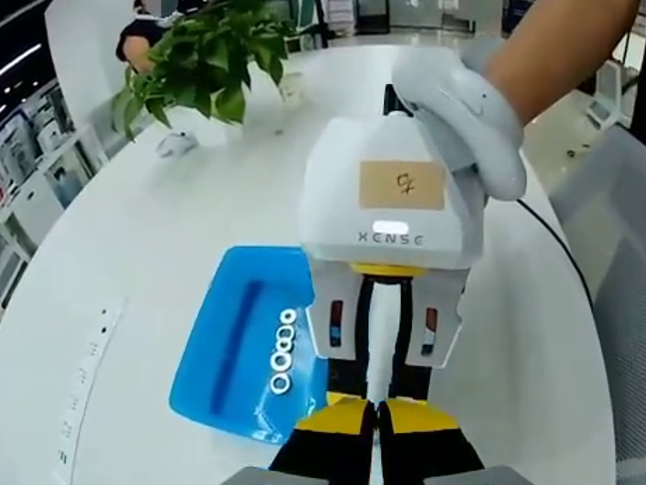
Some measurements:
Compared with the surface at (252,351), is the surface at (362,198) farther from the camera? no
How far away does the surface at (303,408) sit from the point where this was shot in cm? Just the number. 21.5
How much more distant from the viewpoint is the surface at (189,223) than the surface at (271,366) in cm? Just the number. 17.9
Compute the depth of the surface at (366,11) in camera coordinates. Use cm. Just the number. 448.0
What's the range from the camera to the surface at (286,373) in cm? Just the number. 24.0
